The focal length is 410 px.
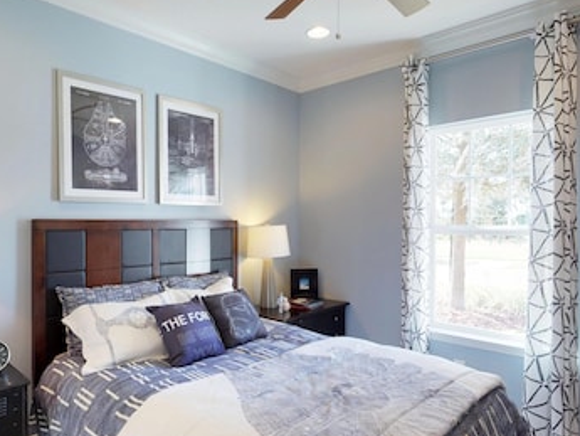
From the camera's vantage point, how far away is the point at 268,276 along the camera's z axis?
3.58 meters

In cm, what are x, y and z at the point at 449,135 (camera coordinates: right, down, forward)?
(127, -67, 354)

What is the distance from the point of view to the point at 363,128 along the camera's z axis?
3.84 metres

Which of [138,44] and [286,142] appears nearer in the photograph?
[138,44]

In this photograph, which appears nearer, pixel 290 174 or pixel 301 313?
pixel 301 313

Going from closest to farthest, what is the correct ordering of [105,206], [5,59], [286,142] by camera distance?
1. [5,59]
2. [105,206]
3. [286,142]

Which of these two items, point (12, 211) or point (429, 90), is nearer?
point (12, 211)

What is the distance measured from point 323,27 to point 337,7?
0.29 metres

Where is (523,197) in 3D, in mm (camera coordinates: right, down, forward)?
(1658, -141, 3175)

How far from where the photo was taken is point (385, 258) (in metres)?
3.68

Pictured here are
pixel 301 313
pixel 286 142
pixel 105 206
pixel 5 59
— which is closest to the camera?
pixel 5 59

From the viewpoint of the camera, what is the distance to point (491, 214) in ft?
10.9

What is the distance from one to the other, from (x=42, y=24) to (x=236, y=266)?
87.5 inches

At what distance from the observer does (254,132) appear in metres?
3.81

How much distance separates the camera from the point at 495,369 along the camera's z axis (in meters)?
3.19

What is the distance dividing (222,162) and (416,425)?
8.35 ft

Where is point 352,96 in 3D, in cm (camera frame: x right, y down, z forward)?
(55, -111, 392)

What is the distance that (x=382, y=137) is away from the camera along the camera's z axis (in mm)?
3721

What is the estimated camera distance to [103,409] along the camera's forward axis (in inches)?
68.5

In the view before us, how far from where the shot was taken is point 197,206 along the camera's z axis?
130 inches

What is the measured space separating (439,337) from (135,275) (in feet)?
7.96

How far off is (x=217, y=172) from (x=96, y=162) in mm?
1051

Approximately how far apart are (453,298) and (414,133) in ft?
4.52
